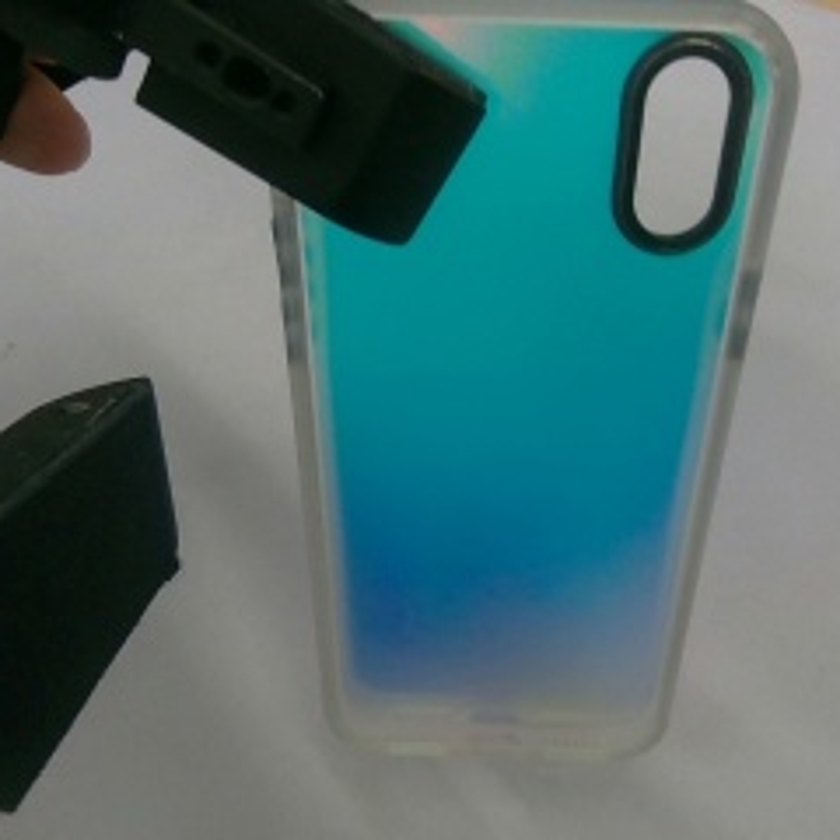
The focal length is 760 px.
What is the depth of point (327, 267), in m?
0.12
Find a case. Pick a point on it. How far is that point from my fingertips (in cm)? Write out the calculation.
Where the fingertips would meet: pixel (538, 463), depth ~ 11.2 cm
Case: pixel (526, 404), depth ~ 13.3 cm
Ahead = object depth - fingertip depth = 13.3 - 11.2 = 2.1 cm
Right of the fingertips ~ 0.0 cm
Down from the fingertips ~ -0.9 cm
Straight-line distance = sqrt(ahead**2 + right**2 + down**2) = sqrt(2.1**2 + 0.0**2 + (-0.9)**2) = 2.3 cm
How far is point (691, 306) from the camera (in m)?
0.12
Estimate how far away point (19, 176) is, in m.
0.37
